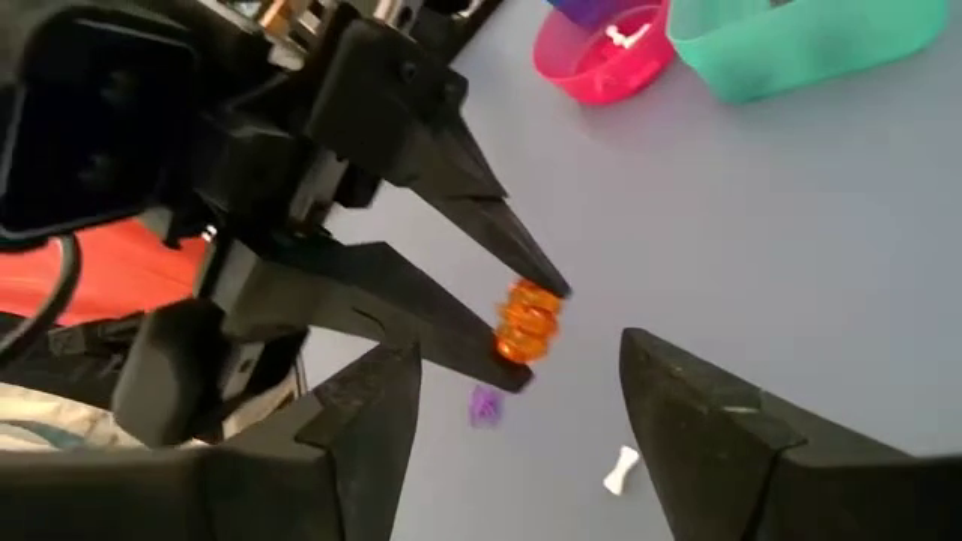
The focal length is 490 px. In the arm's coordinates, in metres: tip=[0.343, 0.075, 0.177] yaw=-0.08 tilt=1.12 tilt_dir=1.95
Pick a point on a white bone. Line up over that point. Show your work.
White bone: pixel (612, 481)
Where the gripper would land: (773, 473)
Gap right in the picture ≈ -0.079 m
Gap up in the picture ≈ 0.006 m
Picture right, in the arm's axes = (cos(yaw), sin(yaw)) = (cos(-0.08), sin(-0.08)) = (0.997, -0.080)
Picture up, in the arm's axes = (-sin(yaw), cos(yaw)) = (0.080, 0.997)
Move = gap right · picture right + gap up · picture up = -0.079 · (0.997, -0.080) + 0.006 · (0.080, 0.997) = (-0.078, 0.012) m
New position = tip + move = (0.343, 0.075) + (-0.078, 0.012) = (0.265, 0.087) m
Length of the move = √((-0.078)² + 0.012²) = 0.079 m
Lined up before moving (within 0.02 m)? 0.079 ≥ 0.02, so no
